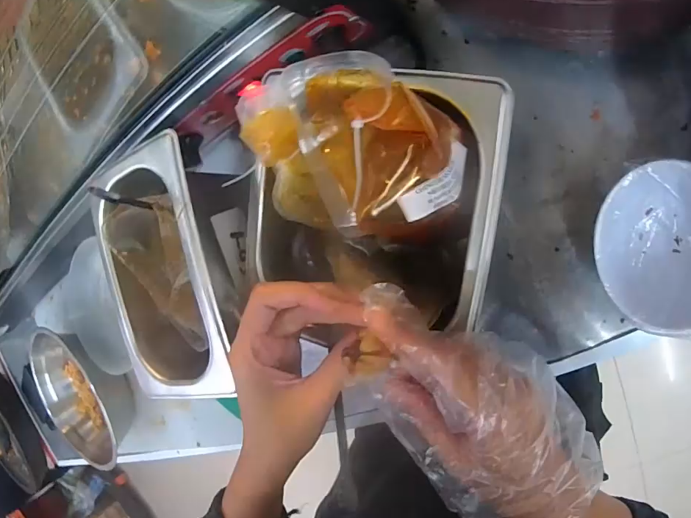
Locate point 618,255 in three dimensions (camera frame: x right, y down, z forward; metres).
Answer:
(0.183, -0.003, 0.265)

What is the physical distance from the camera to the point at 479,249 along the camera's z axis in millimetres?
237

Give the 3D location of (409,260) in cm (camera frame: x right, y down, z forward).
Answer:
(4.5, 0.1, 31.8)

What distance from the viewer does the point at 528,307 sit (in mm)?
319

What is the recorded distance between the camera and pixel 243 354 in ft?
0.80

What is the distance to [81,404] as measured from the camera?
580 mm

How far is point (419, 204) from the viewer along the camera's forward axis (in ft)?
0.78

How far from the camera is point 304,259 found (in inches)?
12.32

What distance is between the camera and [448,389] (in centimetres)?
20.0

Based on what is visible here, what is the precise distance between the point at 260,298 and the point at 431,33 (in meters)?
0.24

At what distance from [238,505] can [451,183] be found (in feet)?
0.78

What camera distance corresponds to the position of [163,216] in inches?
10.79

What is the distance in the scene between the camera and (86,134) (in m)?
0.30

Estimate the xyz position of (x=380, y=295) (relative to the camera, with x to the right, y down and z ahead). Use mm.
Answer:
(18, 19, 240)

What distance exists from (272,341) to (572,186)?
0.23 m
